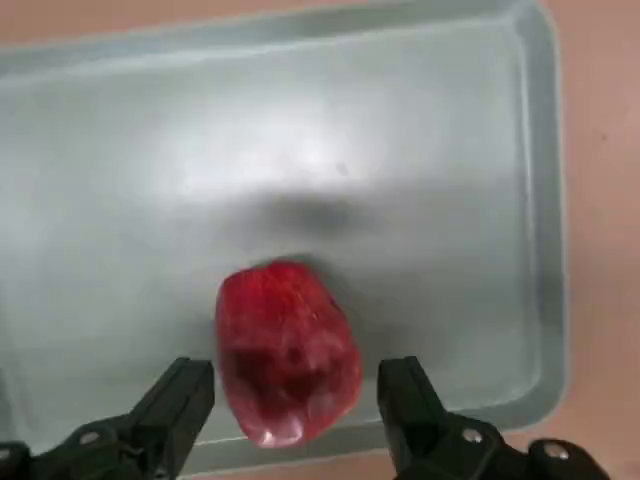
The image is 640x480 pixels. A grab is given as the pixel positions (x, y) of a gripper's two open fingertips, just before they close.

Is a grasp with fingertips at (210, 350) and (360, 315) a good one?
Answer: Yes

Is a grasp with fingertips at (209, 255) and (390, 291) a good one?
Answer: No

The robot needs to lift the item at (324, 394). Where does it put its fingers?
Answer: [[209, 368], [364, 320]]

